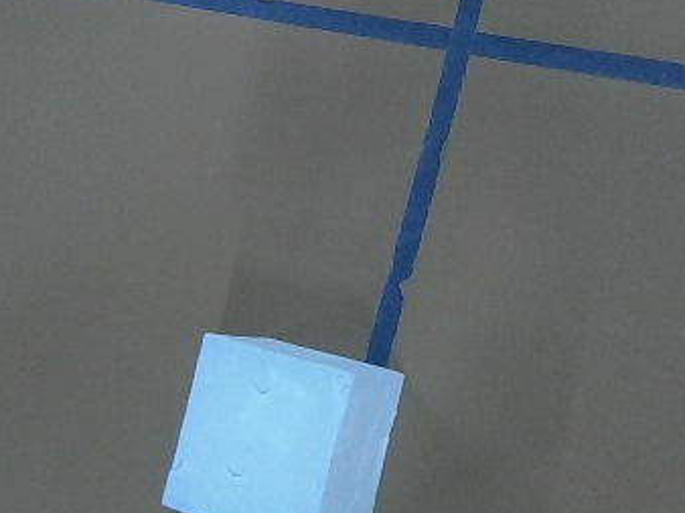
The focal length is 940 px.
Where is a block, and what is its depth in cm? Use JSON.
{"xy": [278, 461], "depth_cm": 31.7}
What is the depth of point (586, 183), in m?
0.361
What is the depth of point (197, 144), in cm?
41.6
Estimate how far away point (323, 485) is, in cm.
31.1
